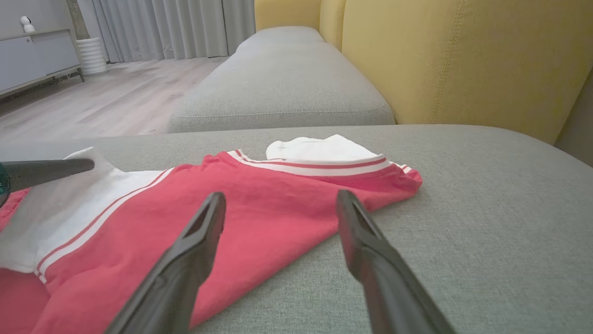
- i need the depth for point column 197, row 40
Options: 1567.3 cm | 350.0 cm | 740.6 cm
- 350.0 cm
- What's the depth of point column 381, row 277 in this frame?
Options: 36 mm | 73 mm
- 73 mm
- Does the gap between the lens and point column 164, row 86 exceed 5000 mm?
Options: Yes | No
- No
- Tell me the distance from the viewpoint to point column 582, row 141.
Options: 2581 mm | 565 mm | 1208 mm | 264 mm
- 565 mm
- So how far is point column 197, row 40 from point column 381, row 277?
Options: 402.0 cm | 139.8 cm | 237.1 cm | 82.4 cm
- 402.0 cm
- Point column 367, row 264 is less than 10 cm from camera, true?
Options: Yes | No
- Yes
